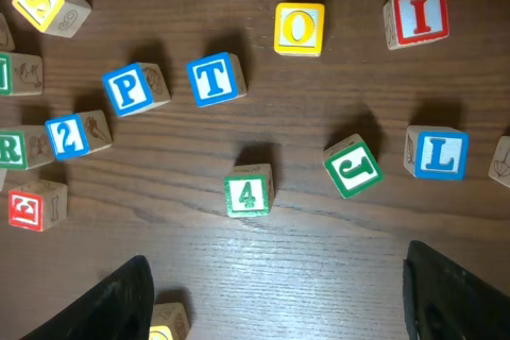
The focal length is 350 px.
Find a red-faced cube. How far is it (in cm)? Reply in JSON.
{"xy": [414, 10], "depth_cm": 20.1}
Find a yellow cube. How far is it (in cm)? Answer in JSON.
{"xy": [299, 24], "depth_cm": 21.2}
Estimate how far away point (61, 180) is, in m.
0.292
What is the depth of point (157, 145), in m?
0.273
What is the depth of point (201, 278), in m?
0.293
